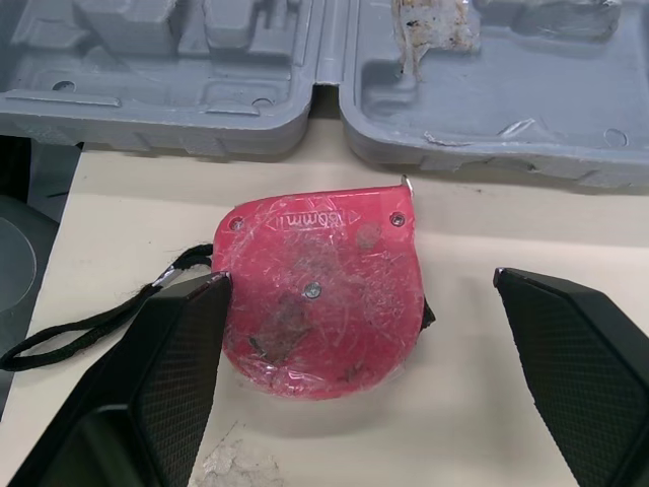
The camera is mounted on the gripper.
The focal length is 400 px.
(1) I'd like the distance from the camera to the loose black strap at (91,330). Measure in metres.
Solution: 0.117 metres.
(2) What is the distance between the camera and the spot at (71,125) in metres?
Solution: 0.122 metres.
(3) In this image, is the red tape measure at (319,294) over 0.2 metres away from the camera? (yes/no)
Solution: No.
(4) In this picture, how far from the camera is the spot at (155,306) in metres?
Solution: 0.071 metres.
